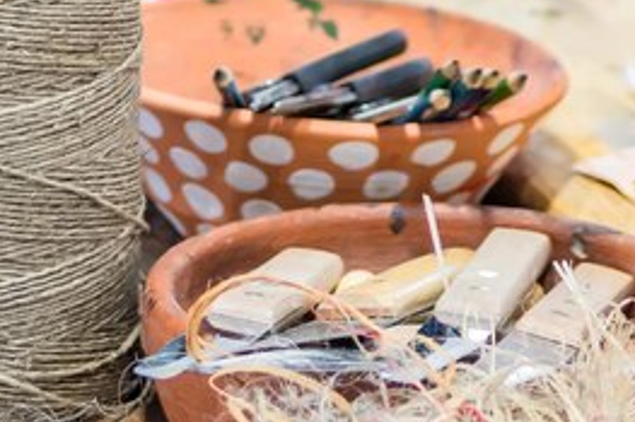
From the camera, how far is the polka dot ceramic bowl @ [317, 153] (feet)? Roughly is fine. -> 4 ft.
